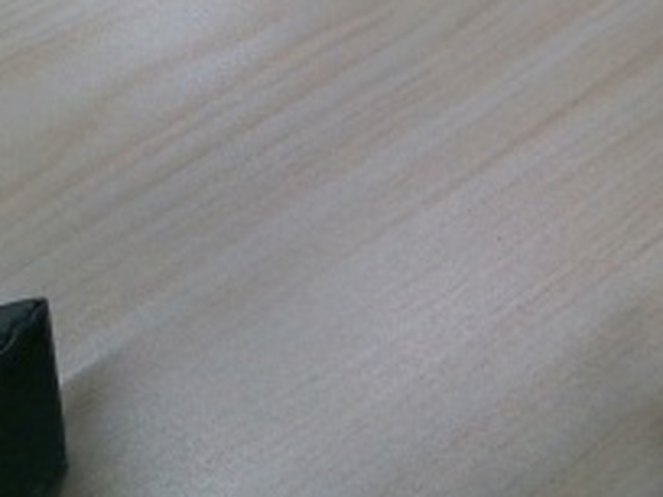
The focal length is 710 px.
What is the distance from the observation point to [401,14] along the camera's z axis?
0.471ft

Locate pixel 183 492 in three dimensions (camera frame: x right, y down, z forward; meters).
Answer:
(-0.021, 0.034, 0.096)

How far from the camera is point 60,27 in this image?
0.140 m

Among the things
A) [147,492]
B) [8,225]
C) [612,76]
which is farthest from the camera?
[612,76]

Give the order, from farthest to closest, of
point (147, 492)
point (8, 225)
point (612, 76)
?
point (612, 76), point (8, 225), point (147, 492)

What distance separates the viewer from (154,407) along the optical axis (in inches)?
4.00

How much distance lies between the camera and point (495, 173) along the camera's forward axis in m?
0.124

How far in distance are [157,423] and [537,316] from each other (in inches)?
2.37

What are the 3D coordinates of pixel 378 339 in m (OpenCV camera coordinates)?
(0.007, 0.014, 0.108)

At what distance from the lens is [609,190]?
12.3 cm

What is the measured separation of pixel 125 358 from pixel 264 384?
0.071ft

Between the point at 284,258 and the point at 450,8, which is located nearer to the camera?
the point at 284,258

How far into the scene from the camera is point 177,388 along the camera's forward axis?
103 mm

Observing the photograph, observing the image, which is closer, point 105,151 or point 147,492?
point 147,492

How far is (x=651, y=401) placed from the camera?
0.343ft

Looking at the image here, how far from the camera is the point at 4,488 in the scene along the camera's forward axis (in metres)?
0.073

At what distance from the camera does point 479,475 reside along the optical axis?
98 millimetres

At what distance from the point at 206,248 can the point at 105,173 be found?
0.024 meters

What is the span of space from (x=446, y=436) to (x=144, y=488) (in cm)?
4.3

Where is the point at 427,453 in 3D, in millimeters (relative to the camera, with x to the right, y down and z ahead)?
(14, 29, 100)

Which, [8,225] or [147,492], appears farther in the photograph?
[8,225]

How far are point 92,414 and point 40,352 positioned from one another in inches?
0.89

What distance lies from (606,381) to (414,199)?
0.042 m
